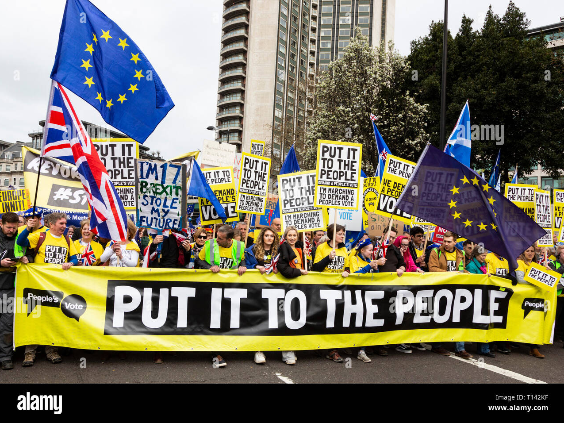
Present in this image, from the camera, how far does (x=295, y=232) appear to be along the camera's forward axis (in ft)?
19.9

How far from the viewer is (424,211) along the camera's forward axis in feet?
20.4

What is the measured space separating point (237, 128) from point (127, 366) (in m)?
66.7

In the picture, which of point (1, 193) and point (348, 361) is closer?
point (348, 361)

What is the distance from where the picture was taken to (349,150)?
712 cm

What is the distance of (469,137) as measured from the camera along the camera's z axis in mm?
9281

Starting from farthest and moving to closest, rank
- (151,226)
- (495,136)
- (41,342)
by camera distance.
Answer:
(495,136) → (151,226) → (41,342)

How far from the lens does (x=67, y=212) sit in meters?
8.37

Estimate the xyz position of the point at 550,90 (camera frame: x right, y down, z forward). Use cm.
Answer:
(1285, -580, 1891)

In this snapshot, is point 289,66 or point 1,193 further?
point 289,66

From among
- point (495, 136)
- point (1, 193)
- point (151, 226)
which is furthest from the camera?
point (495, 136)

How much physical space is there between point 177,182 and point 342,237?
9.49 feet

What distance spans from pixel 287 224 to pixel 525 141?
660 inches

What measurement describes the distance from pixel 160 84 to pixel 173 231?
2.19 m

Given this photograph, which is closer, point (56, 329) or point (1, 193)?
point (56, 329)

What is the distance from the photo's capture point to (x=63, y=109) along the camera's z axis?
5.41m

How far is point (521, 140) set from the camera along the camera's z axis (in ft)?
63.3

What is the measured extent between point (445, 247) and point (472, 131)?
15.5m

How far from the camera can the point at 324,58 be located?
7911 cm

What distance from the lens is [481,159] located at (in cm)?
2031

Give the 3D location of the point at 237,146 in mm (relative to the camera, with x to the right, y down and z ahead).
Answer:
(-7762, -11461, 69452)

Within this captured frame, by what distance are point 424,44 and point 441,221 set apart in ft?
64.6
